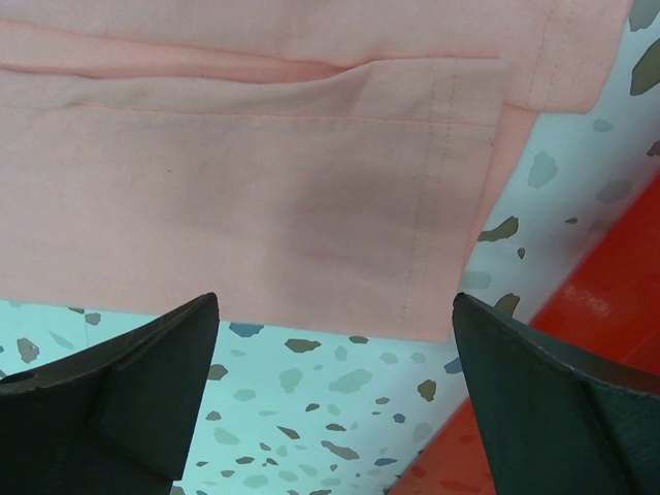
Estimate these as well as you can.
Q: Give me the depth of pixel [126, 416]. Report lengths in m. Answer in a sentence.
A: From the viewpoint of this photo, pixel [126, 416] is 0.084 metres away.
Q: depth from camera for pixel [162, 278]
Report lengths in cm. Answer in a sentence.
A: In camera coordinates, pixel [162, 278] has a depth of 20.2 centimetres.
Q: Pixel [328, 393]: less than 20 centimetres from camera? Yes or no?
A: no
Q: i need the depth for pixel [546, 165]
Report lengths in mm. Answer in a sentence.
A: In this image, the depth of pixel [546, 165] is roughly 168 millimetres.
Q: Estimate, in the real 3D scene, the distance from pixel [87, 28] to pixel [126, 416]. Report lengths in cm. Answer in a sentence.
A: From pixel [87, 28] to pixel [126, 416] it is 13.7 centimetres.
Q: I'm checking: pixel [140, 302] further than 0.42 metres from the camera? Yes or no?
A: no
